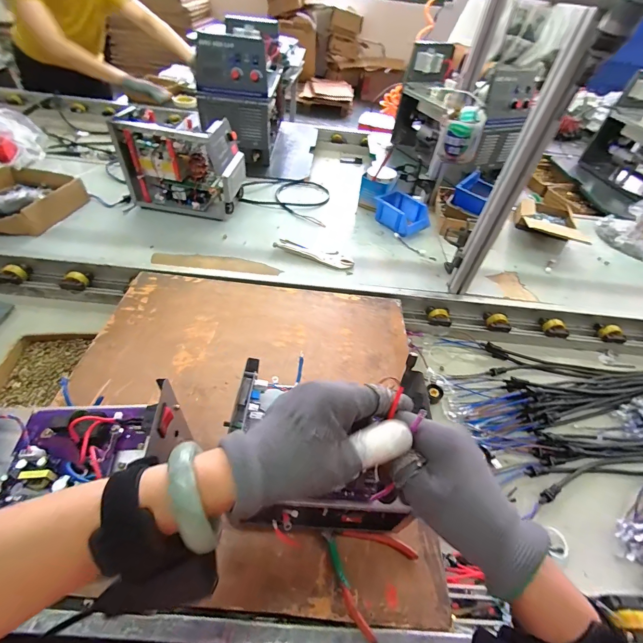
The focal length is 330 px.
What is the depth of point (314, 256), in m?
0.88
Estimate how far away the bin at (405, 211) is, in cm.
102.0
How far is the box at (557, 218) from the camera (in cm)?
108.4
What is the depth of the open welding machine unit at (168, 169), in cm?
92.7
